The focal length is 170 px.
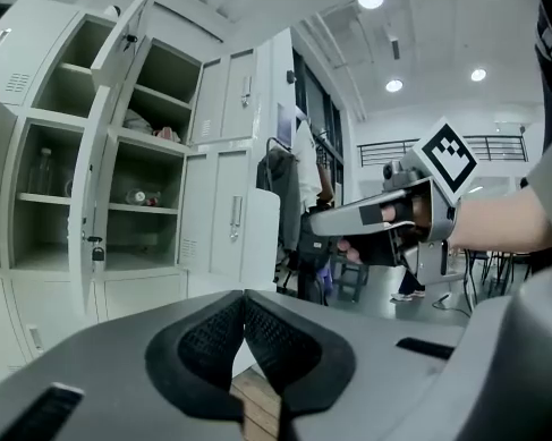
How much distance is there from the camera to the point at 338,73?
3863mm

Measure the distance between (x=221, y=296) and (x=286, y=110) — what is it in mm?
2339

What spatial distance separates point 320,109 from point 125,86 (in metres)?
4.540

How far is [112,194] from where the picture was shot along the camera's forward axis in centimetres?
59.6

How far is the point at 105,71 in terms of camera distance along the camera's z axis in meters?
0.172

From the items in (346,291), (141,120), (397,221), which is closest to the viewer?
(397,221)

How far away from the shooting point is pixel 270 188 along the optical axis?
1323mm

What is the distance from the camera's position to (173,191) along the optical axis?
2.319 feet

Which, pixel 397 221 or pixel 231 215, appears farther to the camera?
pixel 231 215

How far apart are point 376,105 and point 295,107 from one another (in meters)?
5.109

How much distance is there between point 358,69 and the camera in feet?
12.177

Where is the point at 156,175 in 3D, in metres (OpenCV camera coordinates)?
(-0.643, -0.246, 0.774)

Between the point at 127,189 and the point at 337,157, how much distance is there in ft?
16.084

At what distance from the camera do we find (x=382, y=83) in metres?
4.044

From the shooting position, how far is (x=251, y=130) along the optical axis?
0.507 metres

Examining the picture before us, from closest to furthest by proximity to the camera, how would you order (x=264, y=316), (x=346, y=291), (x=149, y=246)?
(x=264, y=316) → (x=149, y=246) → (x=346, y=291)

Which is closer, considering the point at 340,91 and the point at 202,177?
the point at 202,177

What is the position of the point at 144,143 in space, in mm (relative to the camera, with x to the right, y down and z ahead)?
(-422, -253, 425)

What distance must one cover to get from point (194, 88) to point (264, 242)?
84.9cm

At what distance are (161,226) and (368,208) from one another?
37.51 inches

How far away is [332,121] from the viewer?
4431 mm

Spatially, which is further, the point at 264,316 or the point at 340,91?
the point at 340,91

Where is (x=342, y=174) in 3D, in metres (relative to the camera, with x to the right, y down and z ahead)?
(2.116, -1.418, 5.213)
